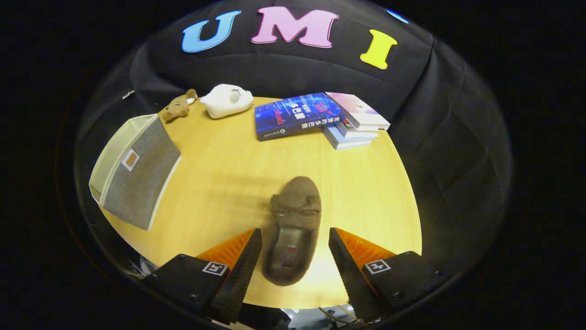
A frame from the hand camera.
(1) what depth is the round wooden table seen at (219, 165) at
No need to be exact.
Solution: Somewhere near 14 in.
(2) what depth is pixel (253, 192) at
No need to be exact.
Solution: Somewhere near 13 in.
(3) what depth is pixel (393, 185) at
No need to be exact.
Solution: Somewhere near 15 in.
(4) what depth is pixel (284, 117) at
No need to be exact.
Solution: Somewhere near 16 in.
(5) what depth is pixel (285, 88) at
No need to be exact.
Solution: Somewhere near 25 in.
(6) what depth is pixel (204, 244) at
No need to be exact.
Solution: Somewhere near 9 in.
